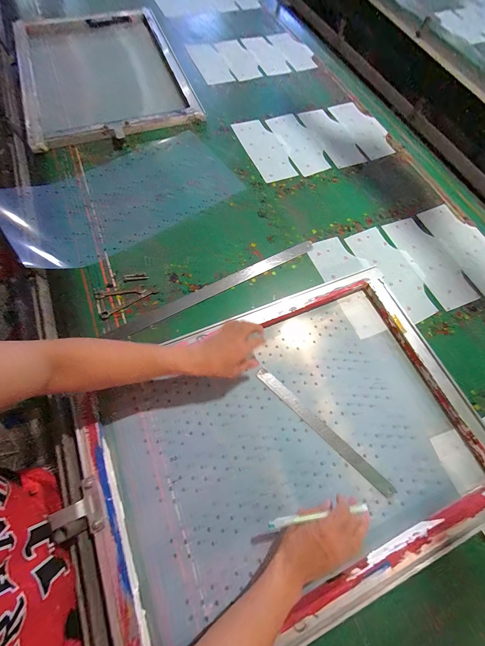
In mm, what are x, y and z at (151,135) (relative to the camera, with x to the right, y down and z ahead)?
(-288, -594, 829)

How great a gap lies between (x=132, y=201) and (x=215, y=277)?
1.109ft

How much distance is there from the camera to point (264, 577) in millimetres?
379

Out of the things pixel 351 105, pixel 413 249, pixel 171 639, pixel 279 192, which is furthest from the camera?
pixel 351 105

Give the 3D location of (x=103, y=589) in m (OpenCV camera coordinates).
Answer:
(-0.215, 0.412, 0.406)

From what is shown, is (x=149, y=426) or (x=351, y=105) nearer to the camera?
(x=149, y=426)

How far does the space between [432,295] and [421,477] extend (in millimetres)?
418

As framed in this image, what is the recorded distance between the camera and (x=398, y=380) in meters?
0.576

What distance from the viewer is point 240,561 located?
0.444 meters

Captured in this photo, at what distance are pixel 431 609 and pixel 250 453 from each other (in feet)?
1.334

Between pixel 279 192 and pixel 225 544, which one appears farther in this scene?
pixel 279 192

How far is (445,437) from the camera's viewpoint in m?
0.535

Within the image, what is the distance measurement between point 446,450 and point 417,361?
0.594 ft

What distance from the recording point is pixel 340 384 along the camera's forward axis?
56.8 cm

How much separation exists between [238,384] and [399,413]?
34.3 centimetres

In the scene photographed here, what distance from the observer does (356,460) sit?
51.0cm

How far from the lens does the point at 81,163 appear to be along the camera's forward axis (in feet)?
2.650

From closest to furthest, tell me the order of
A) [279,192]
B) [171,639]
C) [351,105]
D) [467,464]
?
[171,639], [467,464], [279,192], [351,105]

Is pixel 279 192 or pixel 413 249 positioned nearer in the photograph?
pixel 413 249

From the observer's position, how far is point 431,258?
69.4cm

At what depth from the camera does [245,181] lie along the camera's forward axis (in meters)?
0.782

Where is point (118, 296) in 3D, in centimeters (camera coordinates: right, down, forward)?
(-29.3, -6.3, 62.1)

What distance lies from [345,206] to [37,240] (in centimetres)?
80.4
